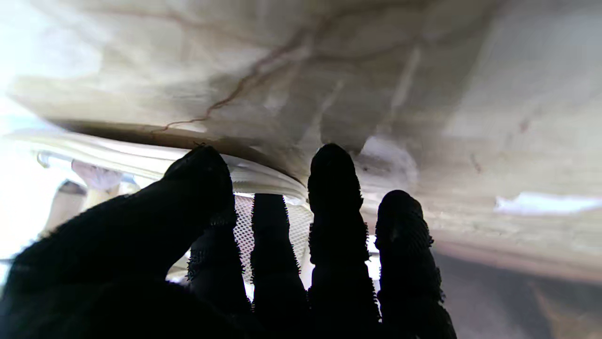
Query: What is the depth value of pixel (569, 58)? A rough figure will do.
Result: Approx. 37 mm
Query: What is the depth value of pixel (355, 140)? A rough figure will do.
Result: Approx. 84 mm
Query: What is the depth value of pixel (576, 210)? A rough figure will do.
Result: Approx. 108 mm
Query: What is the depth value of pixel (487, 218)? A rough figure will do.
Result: Approx. 163 mm
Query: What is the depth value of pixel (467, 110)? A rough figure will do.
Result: Approx. 55 mm
